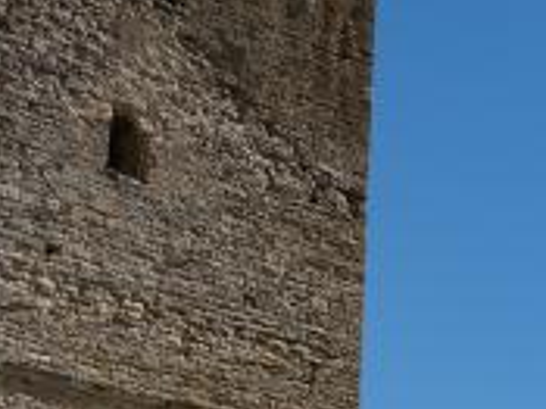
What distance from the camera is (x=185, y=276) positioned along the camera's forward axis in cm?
1818

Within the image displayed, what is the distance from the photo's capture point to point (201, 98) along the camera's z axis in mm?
19006

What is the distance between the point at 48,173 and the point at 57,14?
5.31 feet

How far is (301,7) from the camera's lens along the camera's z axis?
2019 cm

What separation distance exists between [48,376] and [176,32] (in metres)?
3.84

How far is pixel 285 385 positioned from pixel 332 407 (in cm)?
55

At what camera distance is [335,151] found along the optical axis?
1979cm

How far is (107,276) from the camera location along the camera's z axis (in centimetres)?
1769

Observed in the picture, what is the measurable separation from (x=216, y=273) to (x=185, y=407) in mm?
1391

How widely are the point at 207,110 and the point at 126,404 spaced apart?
3143mm

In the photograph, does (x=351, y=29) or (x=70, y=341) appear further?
(x=351, y=29)

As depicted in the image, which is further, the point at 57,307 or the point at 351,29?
the point at 351,29

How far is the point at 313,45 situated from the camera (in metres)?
20.1

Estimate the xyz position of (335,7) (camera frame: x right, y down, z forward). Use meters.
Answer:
(0.64, -2.02, 20.51)

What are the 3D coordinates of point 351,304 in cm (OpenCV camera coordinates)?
(75, 96, 1920)

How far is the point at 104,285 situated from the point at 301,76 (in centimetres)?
346

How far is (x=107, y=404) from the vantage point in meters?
17.3

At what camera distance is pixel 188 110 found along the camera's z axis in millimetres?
18861

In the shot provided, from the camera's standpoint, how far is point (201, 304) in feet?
59.6

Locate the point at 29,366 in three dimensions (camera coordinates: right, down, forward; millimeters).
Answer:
(-2026, 1356, 16973)
